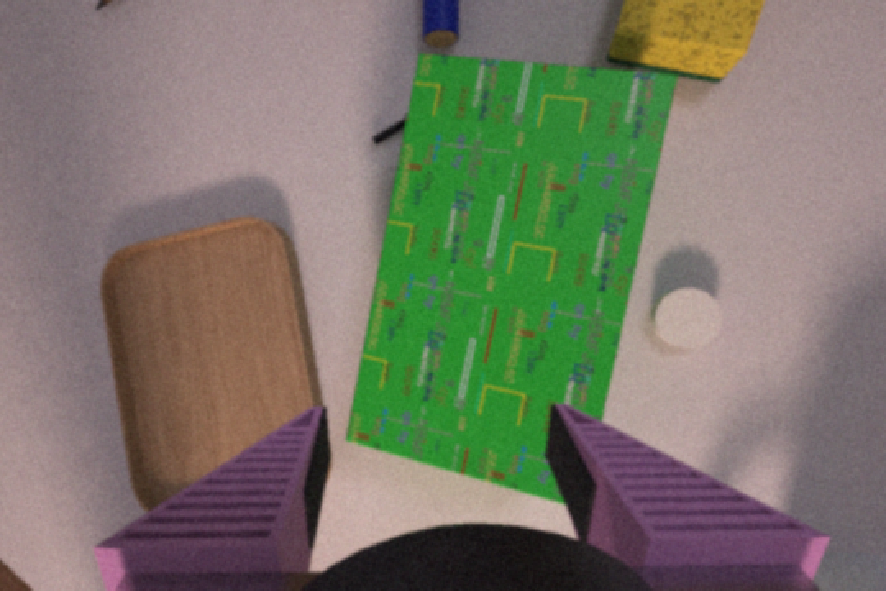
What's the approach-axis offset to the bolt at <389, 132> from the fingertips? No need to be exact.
20 centimeters

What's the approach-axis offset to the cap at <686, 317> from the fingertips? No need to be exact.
12 centimeters

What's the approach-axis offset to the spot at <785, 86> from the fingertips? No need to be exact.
16 centimeters

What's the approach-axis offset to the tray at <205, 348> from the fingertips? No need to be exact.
19 centimeters

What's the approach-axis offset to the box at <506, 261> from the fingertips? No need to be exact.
8 centimeters

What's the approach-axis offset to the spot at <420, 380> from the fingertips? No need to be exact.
7 centimeters

